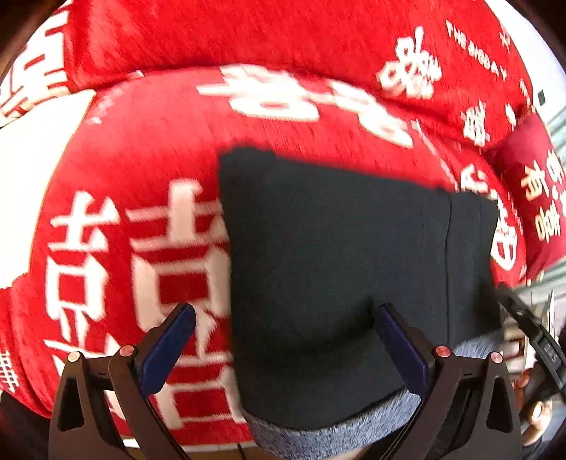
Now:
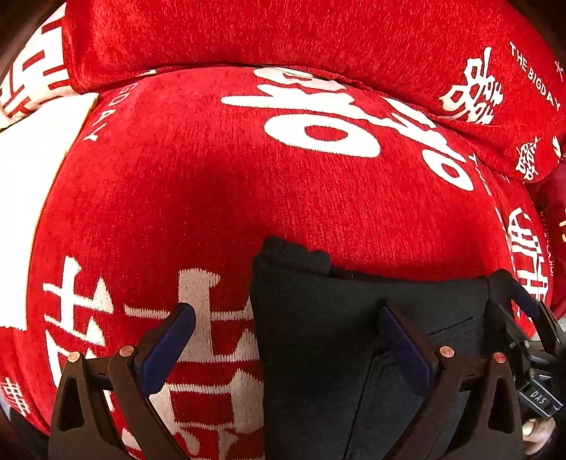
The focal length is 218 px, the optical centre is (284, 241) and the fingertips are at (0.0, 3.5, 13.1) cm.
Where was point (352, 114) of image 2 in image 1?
[299, 93]
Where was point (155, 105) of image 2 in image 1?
[146, 95]
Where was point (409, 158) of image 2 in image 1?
[346, 120]
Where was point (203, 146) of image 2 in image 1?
[185, 117]
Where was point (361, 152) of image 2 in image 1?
[304, 117]
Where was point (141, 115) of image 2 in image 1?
[136, 101]
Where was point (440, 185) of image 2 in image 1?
[379, 142]
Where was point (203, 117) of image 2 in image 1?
[184, 100]
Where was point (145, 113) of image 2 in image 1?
[139, 100]
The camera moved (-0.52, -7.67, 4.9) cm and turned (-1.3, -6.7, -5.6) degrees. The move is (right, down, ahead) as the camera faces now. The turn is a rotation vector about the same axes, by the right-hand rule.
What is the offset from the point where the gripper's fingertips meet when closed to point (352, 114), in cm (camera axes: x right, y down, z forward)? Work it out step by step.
In image 1: (299, 93)
Lens distortion: too large to triangulate
Estimated depth ~ 21.6 cm
Right of the camera ~ 8.0 cm
Down from the camera ~ -14.9 cm
From the fingertips = (right, down, depth) - fingertips = (8.0, -14.9, 21.6) - (0.0, 3.5, 13.1) = (8.0, -18.4, 8.5) cm
Would the fingertips close on that exact spot? no
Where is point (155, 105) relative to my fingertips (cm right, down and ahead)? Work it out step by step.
In image 1: (146, 95)
Lens distortion: too large to triangulate
Estimated depth ~ 17.6 cm
Right of the camera ~ -14.4 cm
Down from the camera ~ -15.1 cm
From the fingertips = (right, down, depth) - fingertips = (-14.4, -15.1, 17.6) - (0.0, 3.5, 13.1) = (-14.4, -18.6, 4.5) cm
Would the fingertips close on that exact spot? no
